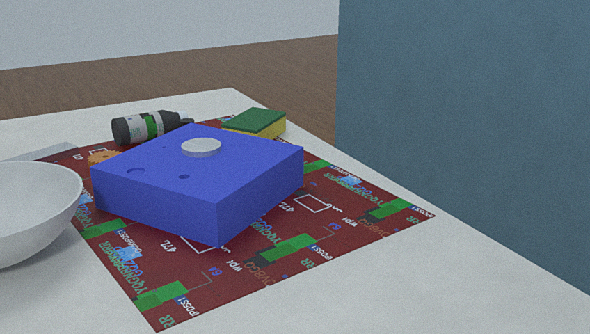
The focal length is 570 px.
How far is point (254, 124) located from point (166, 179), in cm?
26 cm
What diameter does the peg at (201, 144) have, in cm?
5 cm
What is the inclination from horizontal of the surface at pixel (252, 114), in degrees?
0°
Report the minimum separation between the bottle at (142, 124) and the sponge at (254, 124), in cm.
7 cm
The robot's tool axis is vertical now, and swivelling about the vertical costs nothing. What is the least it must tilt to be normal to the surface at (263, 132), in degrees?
88°
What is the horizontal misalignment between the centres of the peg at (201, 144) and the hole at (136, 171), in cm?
9 cm
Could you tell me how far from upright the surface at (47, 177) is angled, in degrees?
25°
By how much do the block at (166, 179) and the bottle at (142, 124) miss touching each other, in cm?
9 cm
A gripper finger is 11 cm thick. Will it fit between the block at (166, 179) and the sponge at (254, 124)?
no
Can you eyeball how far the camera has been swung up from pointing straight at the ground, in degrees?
67°
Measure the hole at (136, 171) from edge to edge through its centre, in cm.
2 cm
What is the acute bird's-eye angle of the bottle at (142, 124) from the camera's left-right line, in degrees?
34°
